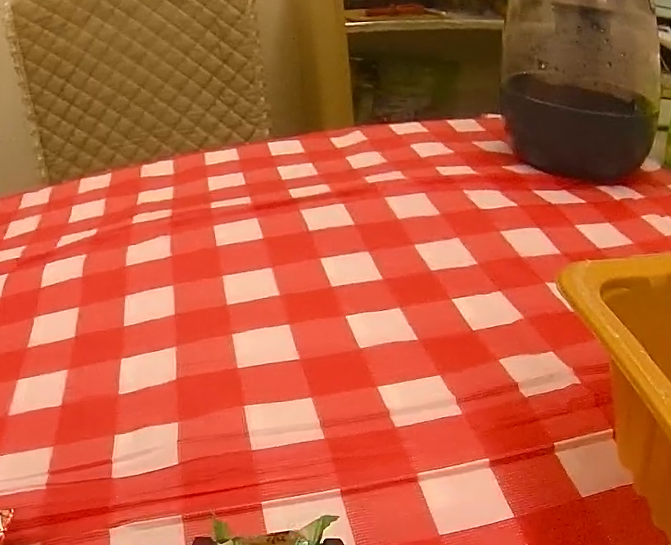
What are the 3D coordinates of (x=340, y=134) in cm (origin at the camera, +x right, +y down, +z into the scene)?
(0.7, -12.6, 54.7)

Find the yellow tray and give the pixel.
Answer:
[670,365]

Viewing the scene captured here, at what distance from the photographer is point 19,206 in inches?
18.94

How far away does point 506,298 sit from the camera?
30.7 centimetres

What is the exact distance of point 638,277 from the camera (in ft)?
0.651

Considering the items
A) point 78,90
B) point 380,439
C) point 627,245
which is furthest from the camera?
point 78,90

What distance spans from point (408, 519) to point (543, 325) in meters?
0.132

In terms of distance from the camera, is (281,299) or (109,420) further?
(281,299)

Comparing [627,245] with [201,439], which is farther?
[627,245]

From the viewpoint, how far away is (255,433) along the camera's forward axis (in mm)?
230

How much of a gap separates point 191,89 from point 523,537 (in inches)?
39.32

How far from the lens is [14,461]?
0.729 feet

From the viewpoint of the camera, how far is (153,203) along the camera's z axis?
1.461 ft

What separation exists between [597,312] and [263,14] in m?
1.177

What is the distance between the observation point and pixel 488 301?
0.304 metres

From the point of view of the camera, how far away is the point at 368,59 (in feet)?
4.156

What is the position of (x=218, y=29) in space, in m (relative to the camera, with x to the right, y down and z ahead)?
(-0.189, -0.436, 1.008)
